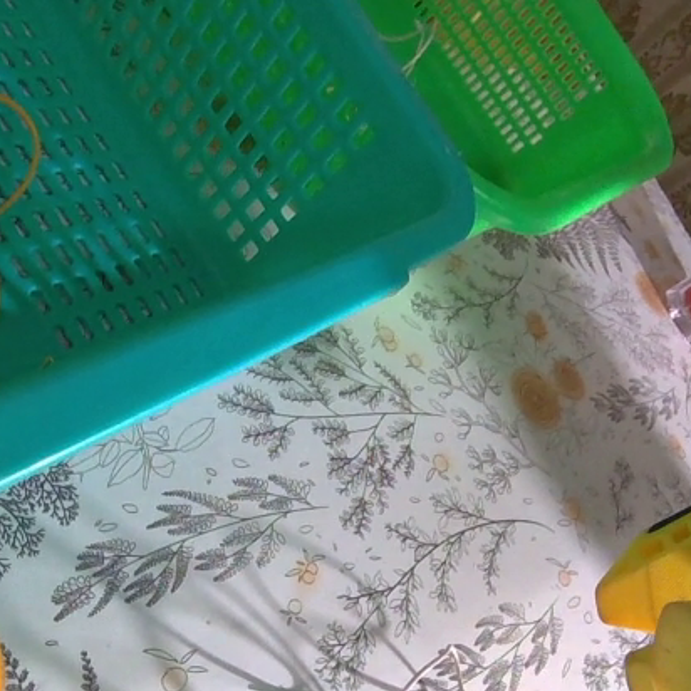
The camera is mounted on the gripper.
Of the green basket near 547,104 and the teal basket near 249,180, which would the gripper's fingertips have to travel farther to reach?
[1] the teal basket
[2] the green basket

[2]

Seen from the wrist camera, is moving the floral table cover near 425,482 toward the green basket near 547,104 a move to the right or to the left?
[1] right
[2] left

[1]

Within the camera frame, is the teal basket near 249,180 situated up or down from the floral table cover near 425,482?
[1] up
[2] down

[1]

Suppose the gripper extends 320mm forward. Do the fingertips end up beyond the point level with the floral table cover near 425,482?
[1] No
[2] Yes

[2]

